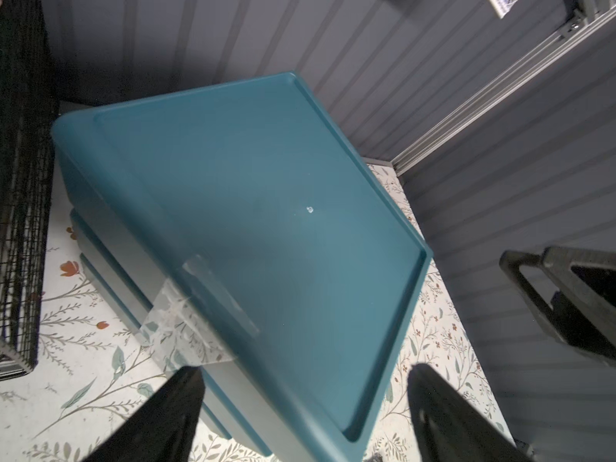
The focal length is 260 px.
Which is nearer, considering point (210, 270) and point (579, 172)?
point (210, 270)

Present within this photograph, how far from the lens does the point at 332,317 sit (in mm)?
154

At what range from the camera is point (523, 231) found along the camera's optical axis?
23.03 inches

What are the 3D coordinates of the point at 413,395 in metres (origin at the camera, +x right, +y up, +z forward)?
(0.037, -0.055, 0.092)

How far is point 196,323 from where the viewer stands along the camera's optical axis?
0.128m

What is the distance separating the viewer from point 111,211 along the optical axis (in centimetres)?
11.8

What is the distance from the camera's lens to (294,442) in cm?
12.5

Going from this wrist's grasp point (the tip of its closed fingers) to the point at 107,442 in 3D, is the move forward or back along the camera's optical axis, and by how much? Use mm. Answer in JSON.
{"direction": "back", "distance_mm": 36}

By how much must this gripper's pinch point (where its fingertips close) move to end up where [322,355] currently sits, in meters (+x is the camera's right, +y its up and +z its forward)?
(0.011, -0.013, 0.046)

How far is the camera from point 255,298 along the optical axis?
5.22 inches

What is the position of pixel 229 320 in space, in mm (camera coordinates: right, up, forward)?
(-37, -39, 120)

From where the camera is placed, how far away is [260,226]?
15.1cm

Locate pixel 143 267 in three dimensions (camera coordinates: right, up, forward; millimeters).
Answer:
(-85, -18, 130)

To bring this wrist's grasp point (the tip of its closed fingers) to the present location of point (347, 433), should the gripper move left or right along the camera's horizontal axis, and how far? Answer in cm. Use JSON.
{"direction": "right", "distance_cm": 2.2}

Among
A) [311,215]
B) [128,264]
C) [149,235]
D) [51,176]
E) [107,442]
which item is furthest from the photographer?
[51,176]

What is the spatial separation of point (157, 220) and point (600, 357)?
28.6 centimetres

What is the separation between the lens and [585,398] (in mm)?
522

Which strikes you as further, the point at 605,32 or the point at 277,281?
the point at 605,32

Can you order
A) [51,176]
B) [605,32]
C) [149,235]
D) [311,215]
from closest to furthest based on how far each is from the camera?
[149,235], [311,215], [51,176], [605,32]

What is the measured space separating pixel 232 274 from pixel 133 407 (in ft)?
0.755

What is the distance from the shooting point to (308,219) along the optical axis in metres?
0.175

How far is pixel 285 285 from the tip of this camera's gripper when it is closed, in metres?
0.055

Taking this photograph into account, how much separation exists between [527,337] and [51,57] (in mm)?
932

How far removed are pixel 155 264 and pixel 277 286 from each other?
61mm

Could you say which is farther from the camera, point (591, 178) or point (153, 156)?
point (591, 178)

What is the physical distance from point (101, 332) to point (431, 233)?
0.742m

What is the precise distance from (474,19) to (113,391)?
692 millimetres
